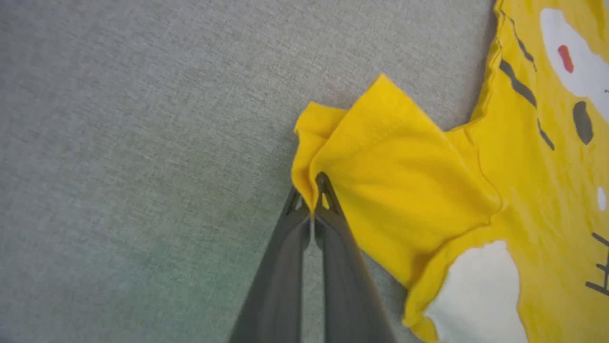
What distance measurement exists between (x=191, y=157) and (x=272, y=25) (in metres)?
0.075

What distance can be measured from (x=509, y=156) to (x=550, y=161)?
4.2 cm

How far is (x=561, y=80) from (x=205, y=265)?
274 mm

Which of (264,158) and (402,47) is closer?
(264,158)

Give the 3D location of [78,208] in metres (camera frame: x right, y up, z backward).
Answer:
(-0.092, -0.019, -0.092)

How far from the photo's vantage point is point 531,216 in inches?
5.71

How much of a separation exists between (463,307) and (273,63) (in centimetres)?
15.8

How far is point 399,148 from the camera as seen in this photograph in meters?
0.116

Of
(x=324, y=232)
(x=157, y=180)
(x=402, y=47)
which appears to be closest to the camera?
(x=324, y=232)

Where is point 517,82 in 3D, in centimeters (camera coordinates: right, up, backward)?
(14.2, 5.3, -14.9)

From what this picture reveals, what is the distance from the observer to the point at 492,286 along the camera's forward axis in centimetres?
12.6

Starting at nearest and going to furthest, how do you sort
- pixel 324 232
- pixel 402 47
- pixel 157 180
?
pixel 324 232 < pixel 157 180 < pixel 402 47

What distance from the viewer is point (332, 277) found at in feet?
0.205

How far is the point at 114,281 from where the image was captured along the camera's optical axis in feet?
0.313

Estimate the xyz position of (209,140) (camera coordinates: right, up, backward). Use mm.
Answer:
(-42, 10, -104)

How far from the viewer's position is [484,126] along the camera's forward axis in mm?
138

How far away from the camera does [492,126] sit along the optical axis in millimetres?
140

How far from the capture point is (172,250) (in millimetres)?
100

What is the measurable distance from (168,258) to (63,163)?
5.7cm

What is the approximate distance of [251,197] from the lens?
0.353 ft

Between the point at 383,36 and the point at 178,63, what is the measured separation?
0.108 meters

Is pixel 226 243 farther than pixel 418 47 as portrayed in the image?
No
